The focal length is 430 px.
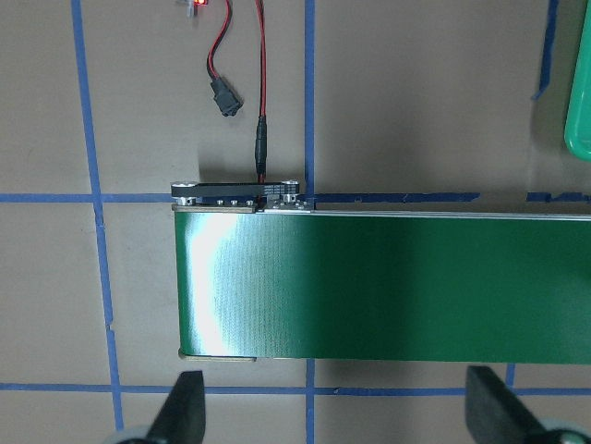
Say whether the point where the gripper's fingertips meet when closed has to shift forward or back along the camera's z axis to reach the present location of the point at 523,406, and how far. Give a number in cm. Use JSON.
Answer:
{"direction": "back", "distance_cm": 4.3}

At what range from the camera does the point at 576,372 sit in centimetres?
51.1

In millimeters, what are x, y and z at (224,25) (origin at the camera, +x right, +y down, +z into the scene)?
(-75, -203, 439)

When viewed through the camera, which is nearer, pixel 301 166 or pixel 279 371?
pixel 301 166

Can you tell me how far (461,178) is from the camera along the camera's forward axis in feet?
1.534

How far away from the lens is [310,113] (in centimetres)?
45.6

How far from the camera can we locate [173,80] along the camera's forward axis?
0.452m

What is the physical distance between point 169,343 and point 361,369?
234mm

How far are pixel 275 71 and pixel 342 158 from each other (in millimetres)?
115

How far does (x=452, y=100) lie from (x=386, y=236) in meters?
0.167

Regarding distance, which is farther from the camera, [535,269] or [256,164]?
[256,164]

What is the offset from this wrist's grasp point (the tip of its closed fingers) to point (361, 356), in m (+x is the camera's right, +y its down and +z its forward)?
(0.051, 0.076, 0.271)

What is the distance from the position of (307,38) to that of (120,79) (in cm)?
20.2

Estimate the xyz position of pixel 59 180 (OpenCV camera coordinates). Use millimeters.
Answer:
(-267, -48, 479)

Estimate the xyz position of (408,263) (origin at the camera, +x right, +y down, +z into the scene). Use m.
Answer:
(0.106, 0.038, 0.412)

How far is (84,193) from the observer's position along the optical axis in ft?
1.579

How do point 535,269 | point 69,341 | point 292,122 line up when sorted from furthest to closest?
point 69,341 > point 292,122 > point 535,269

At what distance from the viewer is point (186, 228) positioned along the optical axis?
412mm

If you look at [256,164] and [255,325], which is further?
[256,164]

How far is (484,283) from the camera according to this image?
0.414 metres

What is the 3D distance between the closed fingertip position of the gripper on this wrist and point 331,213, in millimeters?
257

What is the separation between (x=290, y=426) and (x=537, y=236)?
36.4 cm

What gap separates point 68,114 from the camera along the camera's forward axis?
0.463 m

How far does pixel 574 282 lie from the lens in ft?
1.350

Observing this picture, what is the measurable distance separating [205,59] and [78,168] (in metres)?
0.186

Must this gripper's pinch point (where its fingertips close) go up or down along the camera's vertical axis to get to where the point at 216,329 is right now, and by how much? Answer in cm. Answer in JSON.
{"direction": "down", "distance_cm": 4.9}

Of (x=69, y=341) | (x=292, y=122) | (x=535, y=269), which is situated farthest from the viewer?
(x=69, y=341)
